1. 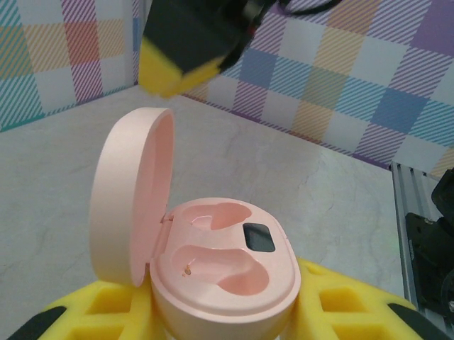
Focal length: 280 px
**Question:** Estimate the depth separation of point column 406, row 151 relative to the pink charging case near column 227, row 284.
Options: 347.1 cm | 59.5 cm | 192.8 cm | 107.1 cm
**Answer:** 59.5 cm

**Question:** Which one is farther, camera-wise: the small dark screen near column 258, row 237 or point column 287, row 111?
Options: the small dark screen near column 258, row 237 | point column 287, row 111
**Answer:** point column 287, row 111

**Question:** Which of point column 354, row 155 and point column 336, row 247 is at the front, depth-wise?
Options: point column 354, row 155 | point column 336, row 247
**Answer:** point column 336, row 247

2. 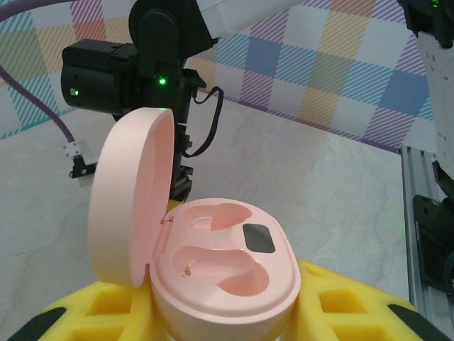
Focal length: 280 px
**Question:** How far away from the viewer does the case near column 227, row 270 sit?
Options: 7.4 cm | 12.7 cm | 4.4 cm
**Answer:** 7.4 cm

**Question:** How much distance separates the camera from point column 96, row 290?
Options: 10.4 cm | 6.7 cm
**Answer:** 6.7 cm

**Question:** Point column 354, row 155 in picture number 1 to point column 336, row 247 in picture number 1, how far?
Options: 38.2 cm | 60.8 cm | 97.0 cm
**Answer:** 38.2 cm

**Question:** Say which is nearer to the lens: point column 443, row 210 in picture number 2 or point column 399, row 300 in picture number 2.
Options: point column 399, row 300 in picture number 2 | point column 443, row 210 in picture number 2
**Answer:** point column 399, row 300 in picture number 2

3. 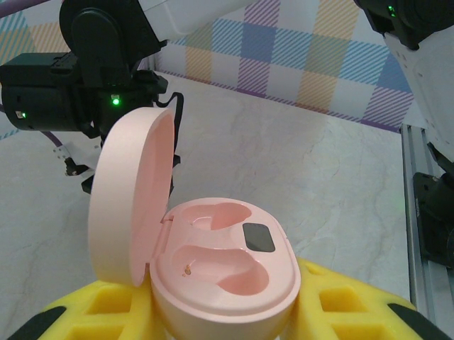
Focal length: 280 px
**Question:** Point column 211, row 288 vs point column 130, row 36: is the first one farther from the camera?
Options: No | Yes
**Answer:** No

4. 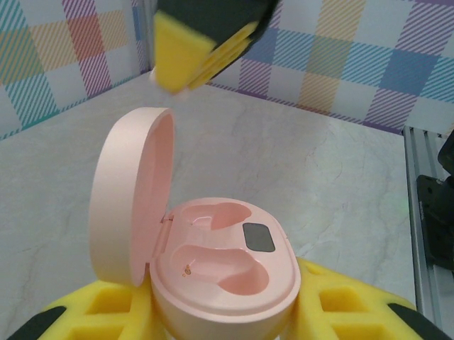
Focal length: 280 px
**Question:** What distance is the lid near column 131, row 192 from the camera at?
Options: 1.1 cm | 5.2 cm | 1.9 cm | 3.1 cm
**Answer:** 5.2 cm

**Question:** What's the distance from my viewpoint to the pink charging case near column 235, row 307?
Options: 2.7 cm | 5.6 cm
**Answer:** 5.6 cm

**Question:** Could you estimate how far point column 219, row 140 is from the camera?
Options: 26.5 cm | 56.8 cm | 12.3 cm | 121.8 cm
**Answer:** 56.8 cm

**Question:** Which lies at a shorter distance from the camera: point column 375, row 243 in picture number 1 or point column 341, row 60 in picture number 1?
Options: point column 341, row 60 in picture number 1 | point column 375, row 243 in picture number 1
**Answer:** point column 375, row 243 in picture number 1

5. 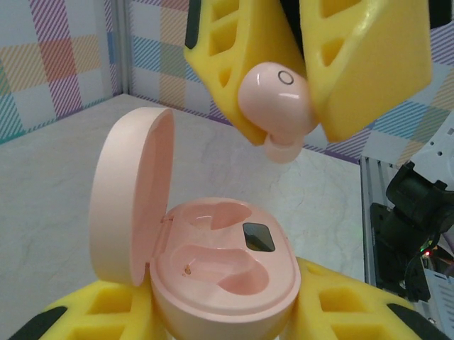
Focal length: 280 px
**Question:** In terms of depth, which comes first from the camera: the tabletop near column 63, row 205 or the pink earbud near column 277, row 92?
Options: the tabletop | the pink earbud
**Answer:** the pink earbud

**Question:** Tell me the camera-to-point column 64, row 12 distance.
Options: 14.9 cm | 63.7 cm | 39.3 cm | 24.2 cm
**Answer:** 63.7 cm

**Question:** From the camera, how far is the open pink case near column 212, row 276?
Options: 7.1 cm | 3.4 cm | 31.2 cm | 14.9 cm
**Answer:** 7.1 cm

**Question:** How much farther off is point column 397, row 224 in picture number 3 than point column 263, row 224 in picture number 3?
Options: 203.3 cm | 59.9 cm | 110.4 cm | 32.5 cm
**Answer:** 32.5 cm

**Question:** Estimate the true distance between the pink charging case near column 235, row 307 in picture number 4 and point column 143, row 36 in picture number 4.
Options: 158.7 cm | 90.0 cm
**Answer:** 90.0 cm

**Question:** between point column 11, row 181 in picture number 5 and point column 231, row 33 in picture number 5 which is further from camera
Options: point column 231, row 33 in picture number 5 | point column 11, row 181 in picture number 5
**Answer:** point column 11, row 181 in picture number 5

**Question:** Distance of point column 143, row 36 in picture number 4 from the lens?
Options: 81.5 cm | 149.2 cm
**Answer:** 81.5 cm

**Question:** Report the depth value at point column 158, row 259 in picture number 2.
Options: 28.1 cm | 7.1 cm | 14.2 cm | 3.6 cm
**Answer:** 7.1 cm

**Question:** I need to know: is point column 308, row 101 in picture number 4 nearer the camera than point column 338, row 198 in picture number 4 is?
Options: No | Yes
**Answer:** No

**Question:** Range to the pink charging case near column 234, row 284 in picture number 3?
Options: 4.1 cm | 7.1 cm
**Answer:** 7.1 cm

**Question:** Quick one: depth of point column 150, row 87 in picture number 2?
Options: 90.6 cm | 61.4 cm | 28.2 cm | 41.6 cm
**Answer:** 28.2 cm

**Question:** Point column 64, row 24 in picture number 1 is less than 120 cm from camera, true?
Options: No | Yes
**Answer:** Yes

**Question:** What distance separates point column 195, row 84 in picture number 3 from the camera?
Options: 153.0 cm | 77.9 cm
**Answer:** 77.9 cm

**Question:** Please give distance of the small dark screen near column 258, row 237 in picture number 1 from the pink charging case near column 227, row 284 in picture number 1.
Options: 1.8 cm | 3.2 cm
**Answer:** 1.8 cm

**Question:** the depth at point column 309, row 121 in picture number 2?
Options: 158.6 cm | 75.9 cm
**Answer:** 75.9 cm

